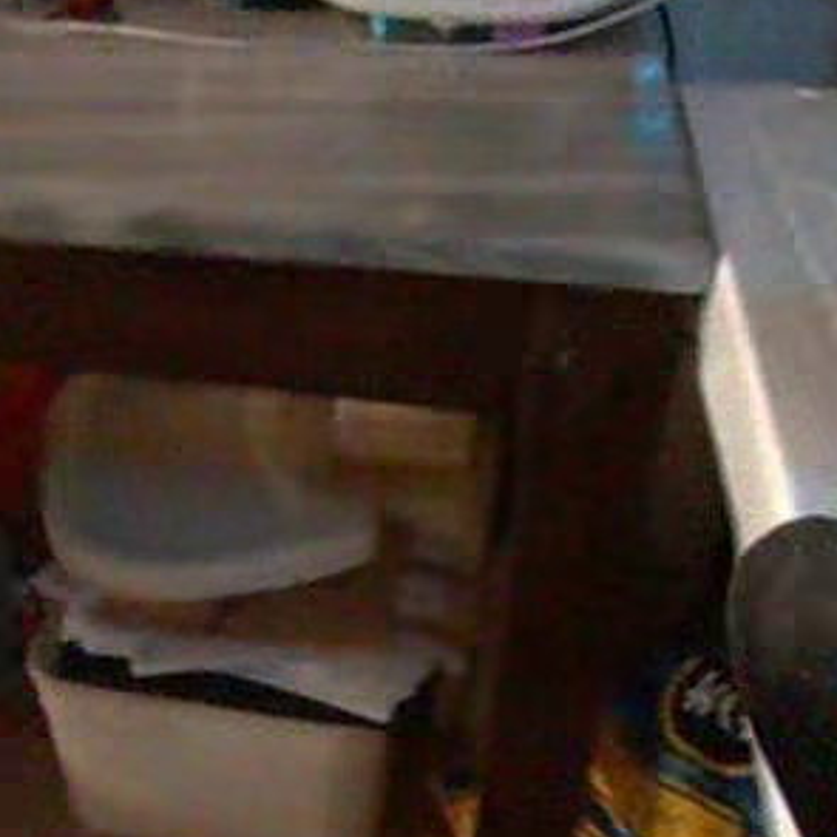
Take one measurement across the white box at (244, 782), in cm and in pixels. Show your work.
Actual span ≈ 29.1 cm
Edges: (50, 724), (379, 822)
Span in the image = √((379 - 50)² + (822 - 724)²) = 343 px
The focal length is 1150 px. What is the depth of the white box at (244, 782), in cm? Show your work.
Depth = focal length × actual span / span in the image = 1150 × 29.1 / 343 = 97.6 cm
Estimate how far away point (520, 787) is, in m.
0.64
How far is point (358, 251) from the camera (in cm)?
46.7
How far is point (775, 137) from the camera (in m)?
0.60
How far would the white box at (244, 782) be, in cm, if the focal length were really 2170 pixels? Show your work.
Depth = focal length × actual span / span in the image = 2170 × 29.1 / 343 = 184.1 cm
